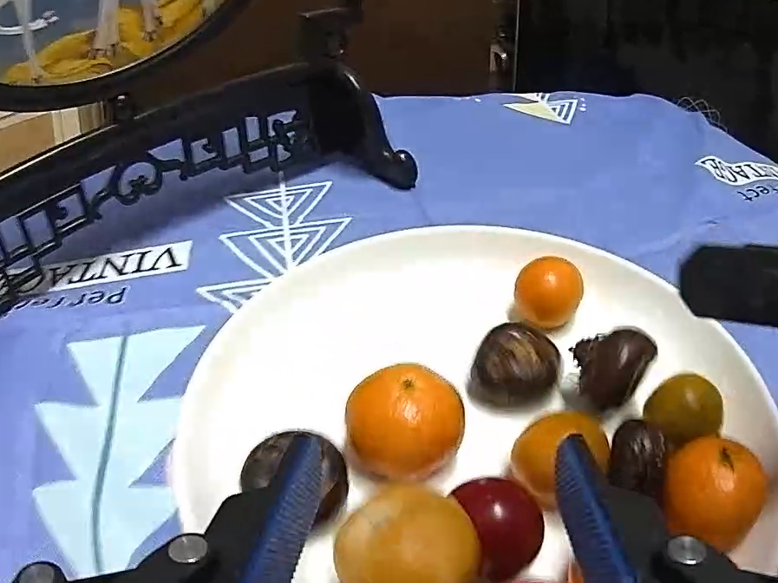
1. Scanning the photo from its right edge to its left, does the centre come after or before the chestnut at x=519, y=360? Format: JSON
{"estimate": "after"}
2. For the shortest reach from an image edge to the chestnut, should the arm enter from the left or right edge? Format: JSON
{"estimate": "right"}
